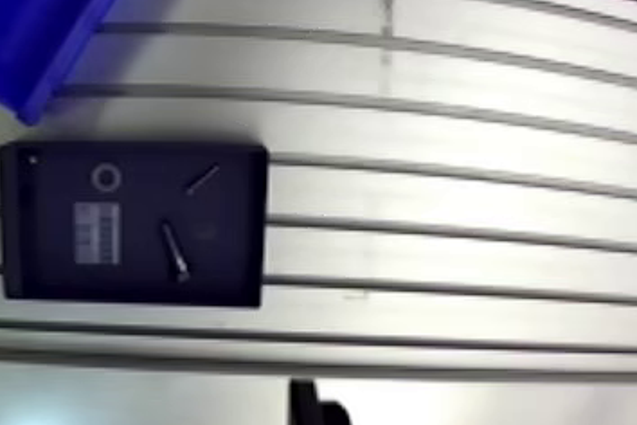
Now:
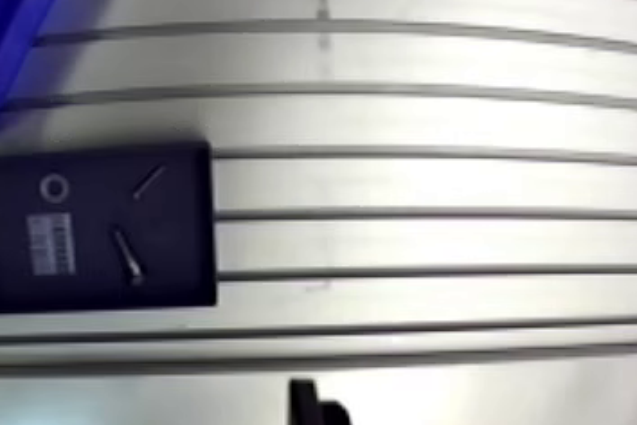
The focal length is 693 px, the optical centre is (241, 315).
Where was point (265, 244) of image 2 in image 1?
[312, 250]
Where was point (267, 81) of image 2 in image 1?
[327, 92]
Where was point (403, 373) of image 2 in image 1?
[431, 387]
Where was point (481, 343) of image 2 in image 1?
[505, 363]
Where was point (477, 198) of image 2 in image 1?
[516, 224]
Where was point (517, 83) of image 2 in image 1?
[563, 116]
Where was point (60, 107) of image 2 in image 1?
[117, 96]
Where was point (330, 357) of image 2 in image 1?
[360, 366]
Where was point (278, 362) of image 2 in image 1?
[309, 368]
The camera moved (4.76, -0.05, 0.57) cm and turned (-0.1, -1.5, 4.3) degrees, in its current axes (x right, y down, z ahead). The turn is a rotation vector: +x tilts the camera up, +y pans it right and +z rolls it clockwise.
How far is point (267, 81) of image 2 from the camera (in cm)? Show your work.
In image 1: (327, 92)
Lens distortion: too large to triangulate
Depth ≈ 51.0 cm
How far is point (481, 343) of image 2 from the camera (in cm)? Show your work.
In image 1: (505, 363)
Lens distortion: too large to triangulate
Depth ≈ 58.6 cm
